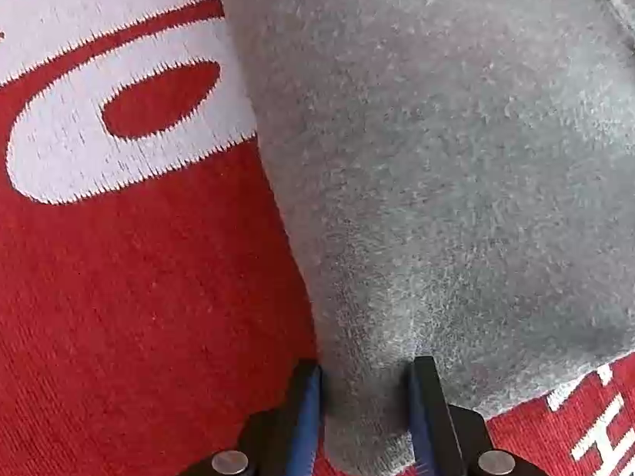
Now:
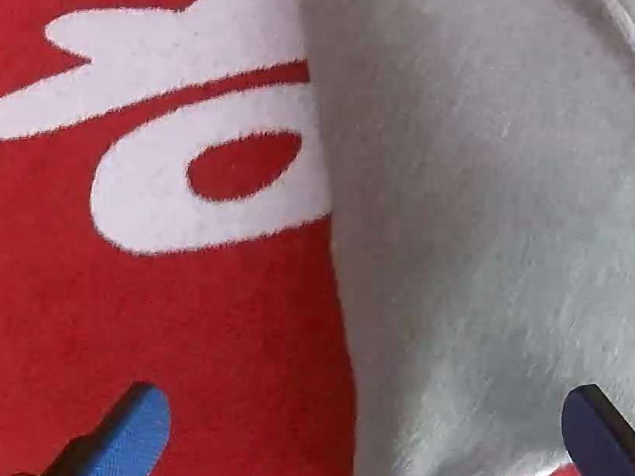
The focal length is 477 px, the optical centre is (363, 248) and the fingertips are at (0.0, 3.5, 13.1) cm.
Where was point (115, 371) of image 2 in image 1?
[40, 338]
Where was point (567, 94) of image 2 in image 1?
out of view
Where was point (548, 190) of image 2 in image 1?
[487, 62]
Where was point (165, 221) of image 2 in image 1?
[82, 167]
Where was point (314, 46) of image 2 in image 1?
out of view
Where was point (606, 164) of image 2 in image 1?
[545, 40]
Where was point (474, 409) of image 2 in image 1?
[453, 309]
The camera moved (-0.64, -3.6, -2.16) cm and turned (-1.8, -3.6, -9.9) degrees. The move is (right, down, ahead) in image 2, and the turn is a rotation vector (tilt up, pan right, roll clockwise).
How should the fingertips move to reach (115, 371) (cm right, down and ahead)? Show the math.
In image 1: (40, 338)
Lens distortion: too large to triangulate
Depth ≈ 14.9 cm
Right of the camera ≈ -8.9 cm
Down from the camera ≈ 4.4 cm
Offset = (right, down, depth) - fingertips = (-8.9, 4.4, 14.9) - (0.0, 3.5, 13.1) = (-8.9, 0.9, 1.8) cm
Between the fingers? no
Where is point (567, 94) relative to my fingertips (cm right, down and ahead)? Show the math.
In image 1: out of view, so can't triangulate
Depth ≈ 17.2 cm
Right of the camera ≈ 8.2 cm
Down from the camera ≈ -6.2 cm
Offset = (right, down, depth) - fingertips = (8.2, -6.2, 17.2) - (0.0, 3.5, 13.1) = (8.2, -9.7, 4.1) cm
Between the fingers? no
